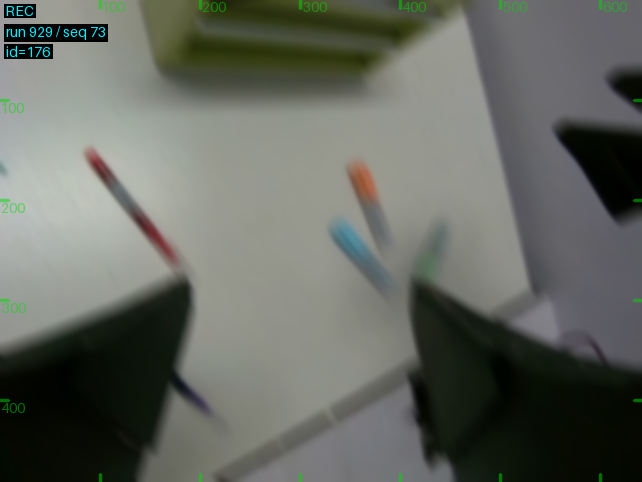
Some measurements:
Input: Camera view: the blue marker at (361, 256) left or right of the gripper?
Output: right
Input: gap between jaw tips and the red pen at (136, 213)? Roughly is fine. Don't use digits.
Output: two hundred fifty-one millimetres
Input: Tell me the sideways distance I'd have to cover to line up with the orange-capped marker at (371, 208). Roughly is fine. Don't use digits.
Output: seventy-seven millimetres right
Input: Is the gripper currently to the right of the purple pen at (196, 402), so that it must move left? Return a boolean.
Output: true
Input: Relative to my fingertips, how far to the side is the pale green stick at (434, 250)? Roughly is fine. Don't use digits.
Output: one hundred seventy-four millimetres right
